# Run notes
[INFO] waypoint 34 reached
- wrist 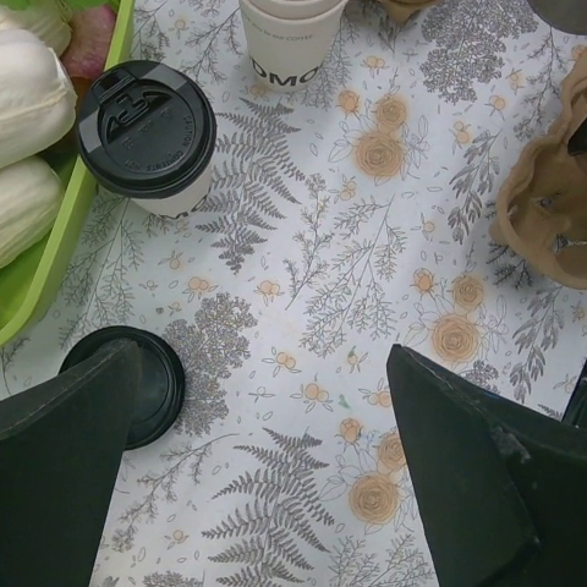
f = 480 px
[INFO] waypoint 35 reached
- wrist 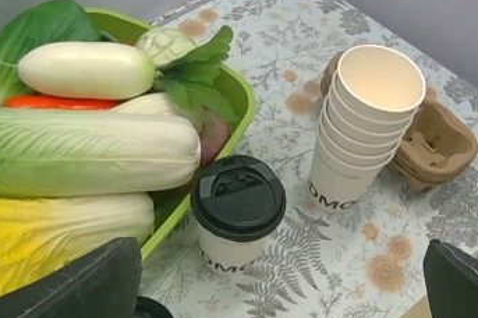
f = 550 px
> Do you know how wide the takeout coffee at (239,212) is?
The takeout coffee at (239,212) measures 8.5 centimetres across.
